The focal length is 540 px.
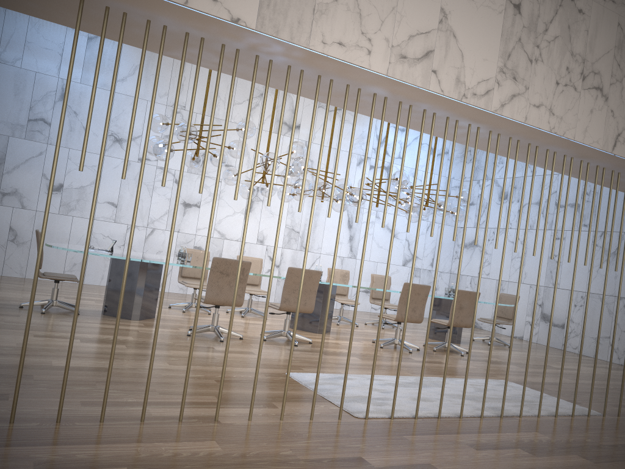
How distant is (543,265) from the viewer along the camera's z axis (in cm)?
1194

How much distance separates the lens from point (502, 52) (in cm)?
429

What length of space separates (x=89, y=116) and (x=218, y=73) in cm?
85

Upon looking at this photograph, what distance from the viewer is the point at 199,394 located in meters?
4.15

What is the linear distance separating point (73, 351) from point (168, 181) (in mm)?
6512

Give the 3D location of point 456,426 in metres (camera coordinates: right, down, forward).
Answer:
(1.14, 1.53, 4.30)

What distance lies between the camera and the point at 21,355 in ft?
10.00

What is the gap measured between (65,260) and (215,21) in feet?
26.9

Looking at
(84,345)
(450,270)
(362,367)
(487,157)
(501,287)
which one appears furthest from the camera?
(450,270)

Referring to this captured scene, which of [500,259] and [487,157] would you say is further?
[500,259]

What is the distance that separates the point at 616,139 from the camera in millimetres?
4969

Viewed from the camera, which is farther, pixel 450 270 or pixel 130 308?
pixel 450 270

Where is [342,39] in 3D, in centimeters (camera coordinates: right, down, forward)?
(20, -130, 362)

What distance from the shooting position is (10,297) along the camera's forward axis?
7.48 meters

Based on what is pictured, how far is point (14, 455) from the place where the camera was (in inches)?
104

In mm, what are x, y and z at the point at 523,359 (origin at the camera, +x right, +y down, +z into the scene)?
(3429, 2040, 8802)

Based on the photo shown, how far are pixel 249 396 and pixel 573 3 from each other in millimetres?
4276

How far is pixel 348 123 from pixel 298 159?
18.1ft

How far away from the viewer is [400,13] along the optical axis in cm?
382

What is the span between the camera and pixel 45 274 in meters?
6.75

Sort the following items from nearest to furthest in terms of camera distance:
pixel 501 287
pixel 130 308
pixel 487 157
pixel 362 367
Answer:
pixel 487 157 → pixel 362 367 → pixel 130 308 → pixel 501 287

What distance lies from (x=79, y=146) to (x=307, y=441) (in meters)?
8.61

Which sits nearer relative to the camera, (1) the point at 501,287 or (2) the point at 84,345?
(2) the point at 84,345
